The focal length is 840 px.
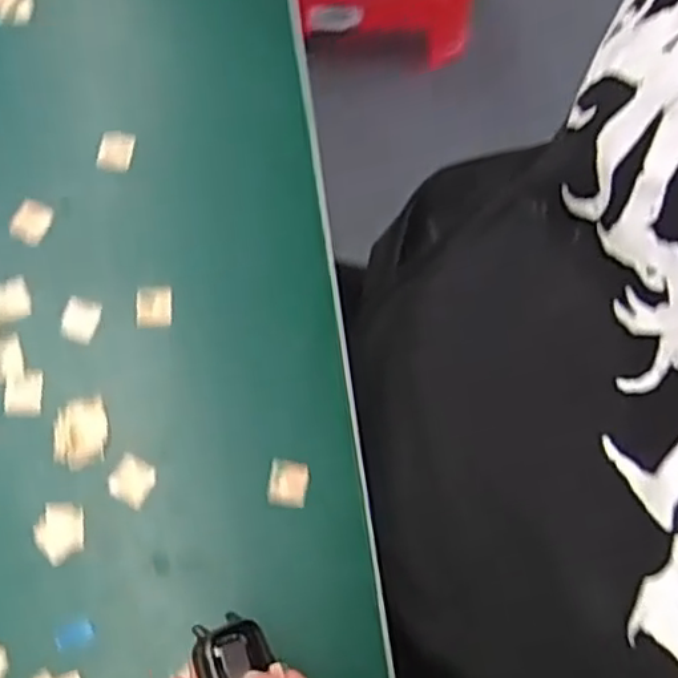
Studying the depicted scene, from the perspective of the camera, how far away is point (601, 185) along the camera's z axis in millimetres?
306

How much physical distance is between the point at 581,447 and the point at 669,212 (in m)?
0.083

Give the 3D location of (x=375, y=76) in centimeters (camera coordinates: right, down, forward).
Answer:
(5.3, -39.3, 139.6)

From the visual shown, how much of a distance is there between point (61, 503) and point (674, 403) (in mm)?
235

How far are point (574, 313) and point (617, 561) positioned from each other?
93 mm

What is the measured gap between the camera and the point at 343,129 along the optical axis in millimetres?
1420

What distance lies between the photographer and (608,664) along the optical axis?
0.274 metres

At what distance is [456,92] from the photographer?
144.1 centimetres

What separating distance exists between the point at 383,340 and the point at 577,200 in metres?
0.130

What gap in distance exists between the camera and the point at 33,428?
352 millimetres

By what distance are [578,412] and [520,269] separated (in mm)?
73

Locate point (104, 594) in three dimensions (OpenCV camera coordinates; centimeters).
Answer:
(-9.5, 10.3, 32.3)

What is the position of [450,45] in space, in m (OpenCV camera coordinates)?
(0.165, -0.434, 1.396)

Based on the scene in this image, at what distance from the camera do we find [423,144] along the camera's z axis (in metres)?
1.468

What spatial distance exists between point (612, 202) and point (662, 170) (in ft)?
0.091

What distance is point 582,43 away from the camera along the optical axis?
1440 millimetres

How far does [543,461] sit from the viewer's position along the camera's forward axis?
31.4cm

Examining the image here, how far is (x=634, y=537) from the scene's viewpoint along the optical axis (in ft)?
0.892
